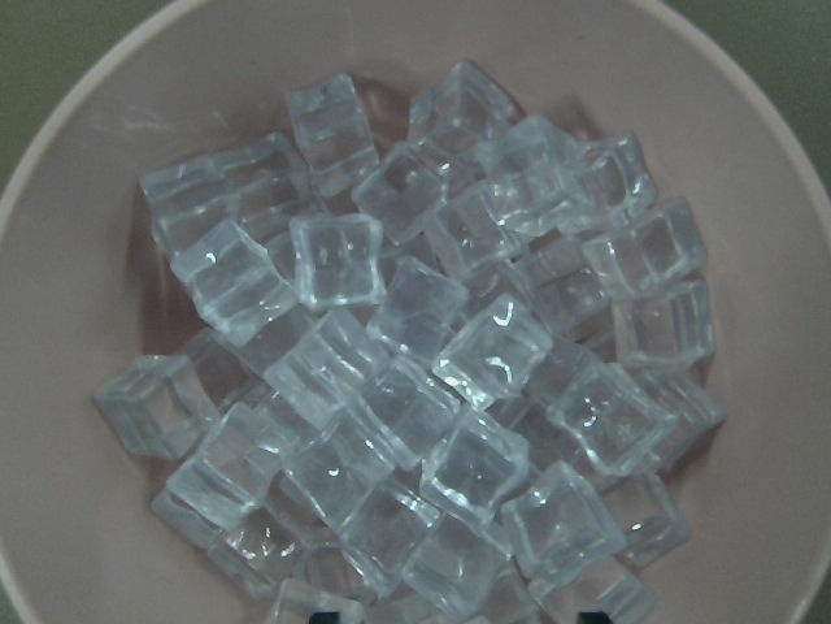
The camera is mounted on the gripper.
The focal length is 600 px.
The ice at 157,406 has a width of 2.6 cm.
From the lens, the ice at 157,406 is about 16.4 cm away.
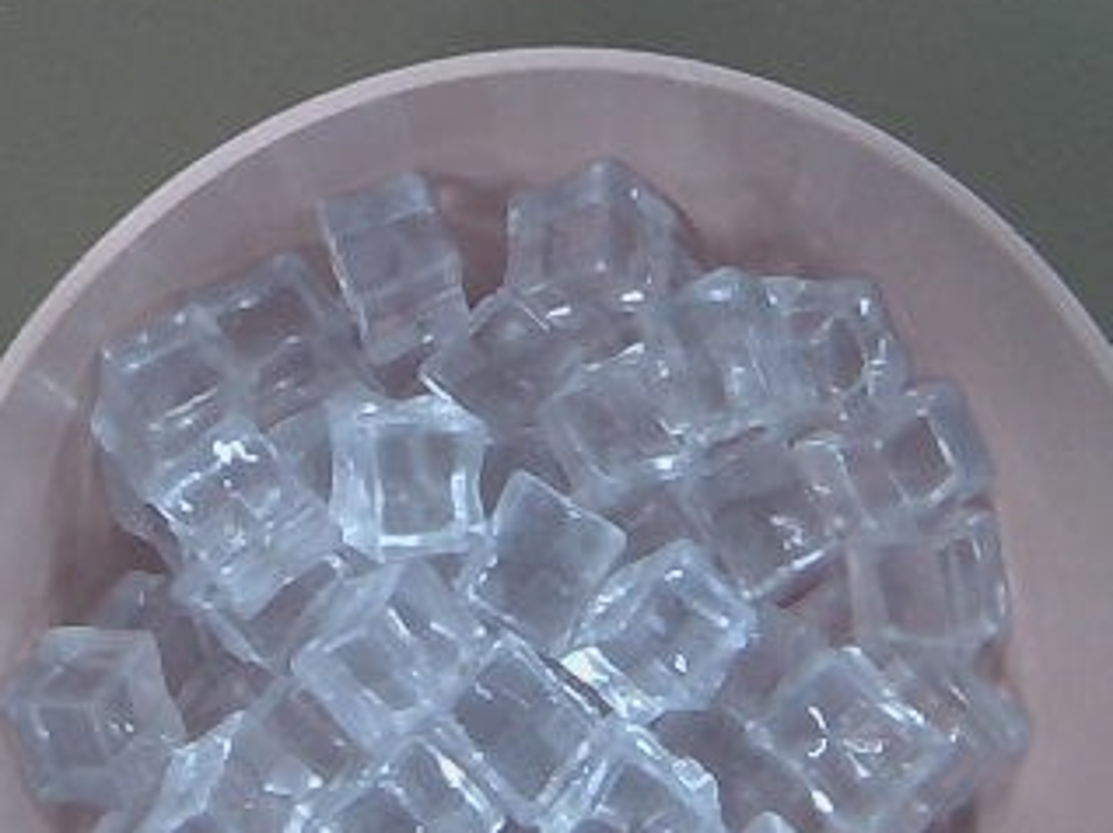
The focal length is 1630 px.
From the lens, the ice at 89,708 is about 26.7 cm away.
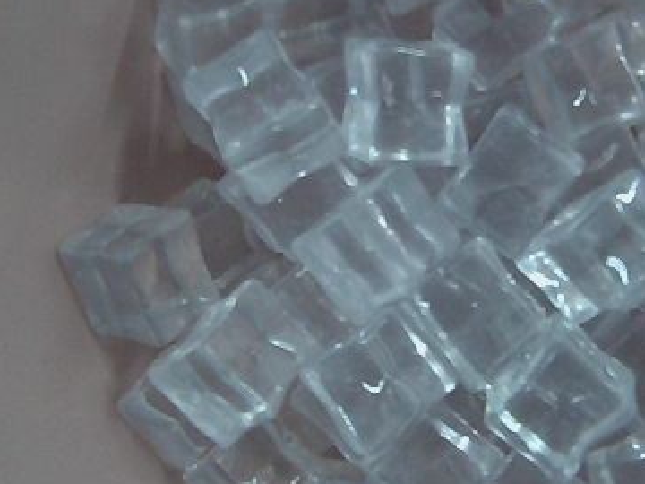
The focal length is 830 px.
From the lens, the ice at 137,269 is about 16.9 cm away.
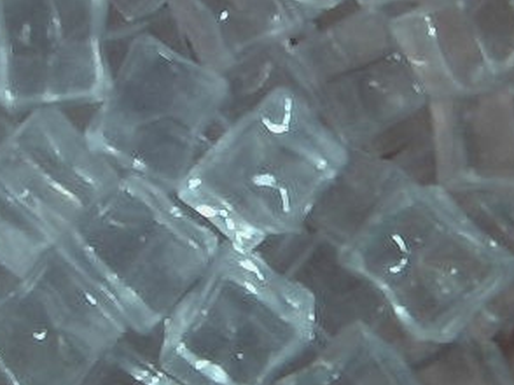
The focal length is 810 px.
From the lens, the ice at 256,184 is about 15.4 cm away.
